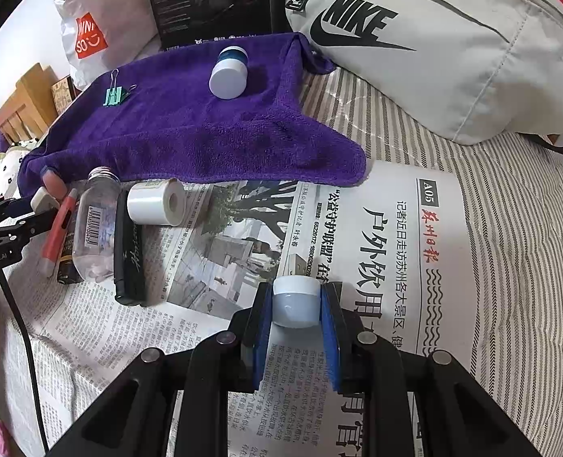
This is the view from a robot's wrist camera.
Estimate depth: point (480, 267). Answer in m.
0.122 m, roughly.
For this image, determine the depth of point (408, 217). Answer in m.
Estimated at 0.138 m.
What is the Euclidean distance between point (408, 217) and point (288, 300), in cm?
About 8.9 cm apart.
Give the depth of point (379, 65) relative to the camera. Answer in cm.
I'd say 18.6 cm.
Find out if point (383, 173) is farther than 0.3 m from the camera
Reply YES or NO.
NO
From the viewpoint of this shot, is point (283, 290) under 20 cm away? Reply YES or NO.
YES
